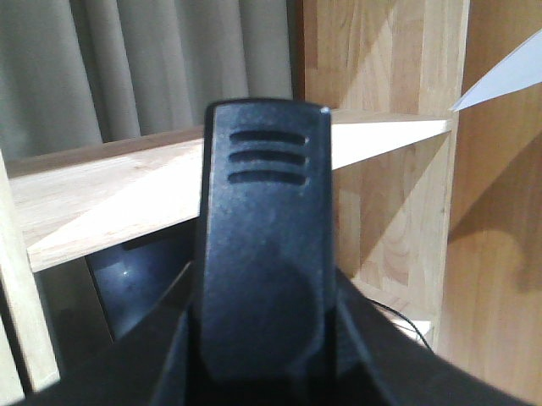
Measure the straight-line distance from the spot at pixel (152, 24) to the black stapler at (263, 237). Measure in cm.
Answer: 61.8 centimetres
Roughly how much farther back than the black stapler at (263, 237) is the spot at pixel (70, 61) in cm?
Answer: 49.1 centimetres
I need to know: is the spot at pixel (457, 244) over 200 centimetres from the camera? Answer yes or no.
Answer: no
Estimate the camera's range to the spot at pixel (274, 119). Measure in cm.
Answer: 9.8 centimetres
